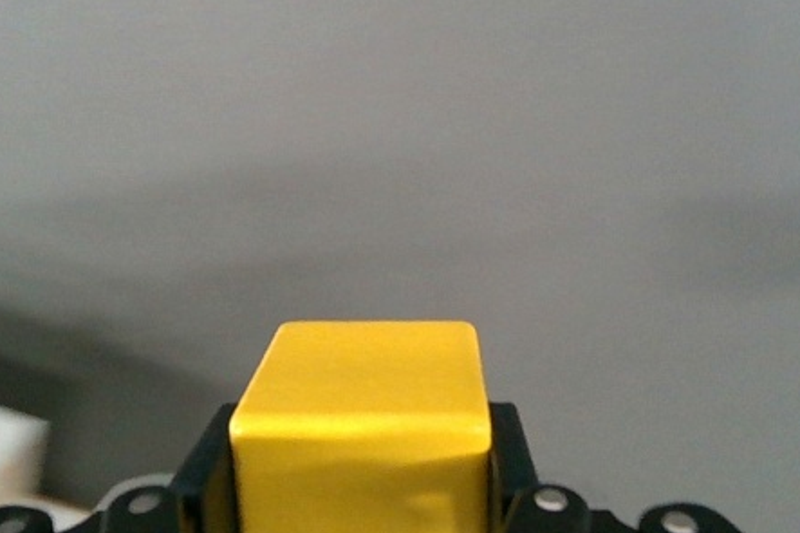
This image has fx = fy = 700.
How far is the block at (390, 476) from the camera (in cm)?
13.5
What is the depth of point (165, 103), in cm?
43.2
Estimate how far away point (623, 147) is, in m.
0.404
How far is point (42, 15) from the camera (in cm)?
42.4
